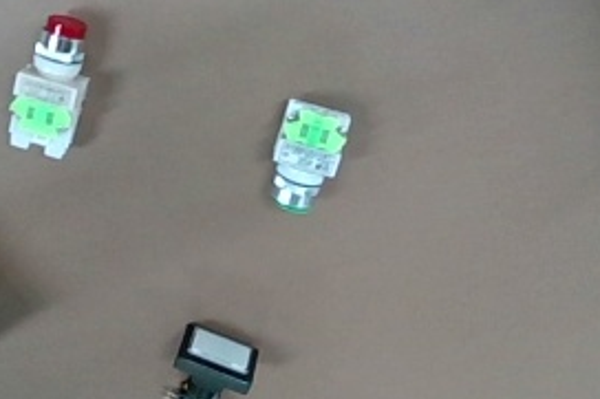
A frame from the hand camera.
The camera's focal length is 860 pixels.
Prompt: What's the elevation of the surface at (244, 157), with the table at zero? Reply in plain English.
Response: The surface at (244, 157) is 0.0 centimeters above the table.

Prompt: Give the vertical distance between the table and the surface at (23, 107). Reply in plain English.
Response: The surface at (23, 107) is 2.6 centimeters above the table.

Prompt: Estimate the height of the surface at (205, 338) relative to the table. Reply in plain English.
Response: Relative to the table, the height of the surface at (205, 338) is 1.5 centimeters.

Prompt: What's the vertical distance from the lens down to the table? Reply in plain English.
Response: The camera is 49.6 centimeters above the table.

